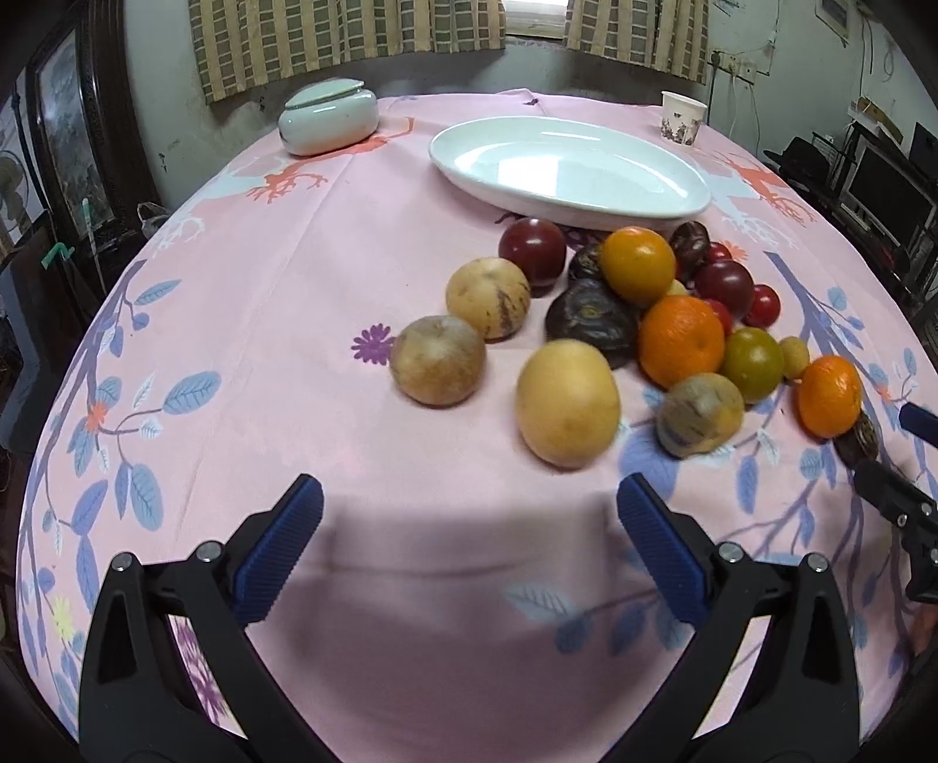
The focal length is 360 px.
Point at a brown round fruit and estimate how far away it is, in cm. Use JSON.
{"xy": [438, 356], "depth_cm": 14.1}
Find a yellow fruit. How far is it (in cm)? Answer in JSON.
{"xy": [568, 409], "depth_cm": 11.5}
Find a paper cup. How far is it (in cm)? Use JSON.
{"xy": [682, 115], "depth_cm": 35.0}
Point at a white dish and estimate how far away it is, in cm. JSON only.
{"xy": [561, 171], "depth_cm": 29.9}
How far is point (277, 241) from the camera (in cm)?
23.9
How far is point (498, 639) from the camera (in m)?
0.098
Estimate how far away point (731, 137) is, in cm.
84.2
